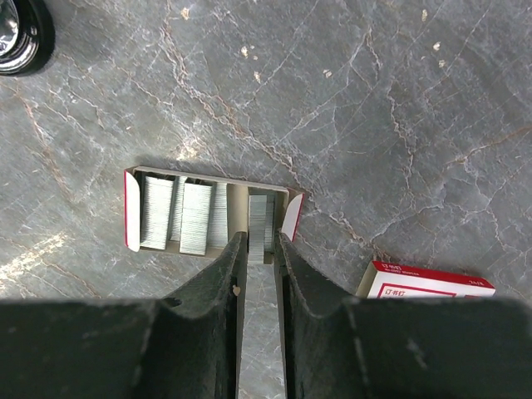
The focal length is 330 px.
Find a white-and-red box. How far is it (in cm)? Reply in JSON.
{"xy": [385, 280], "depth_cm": 16.4}
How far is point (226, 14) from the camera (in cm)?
12.2
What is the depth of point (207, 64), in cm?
12.9
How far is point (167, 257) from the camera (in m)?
0.166
